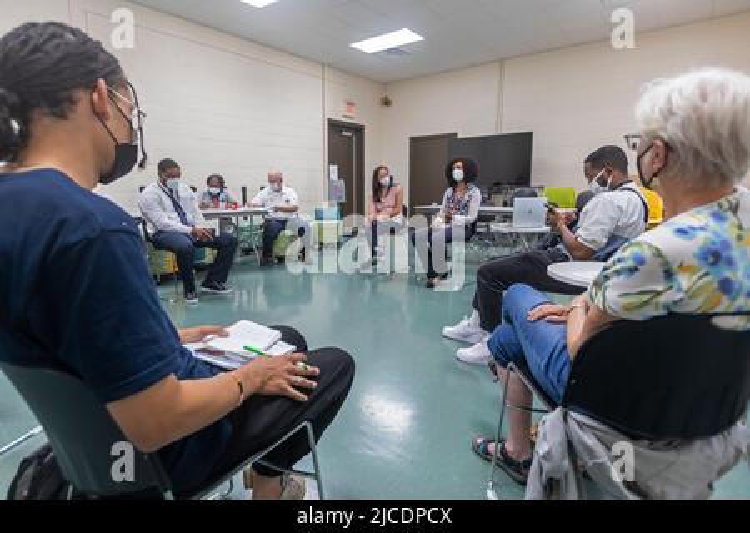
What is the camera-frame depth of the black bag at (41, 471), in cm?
82.9
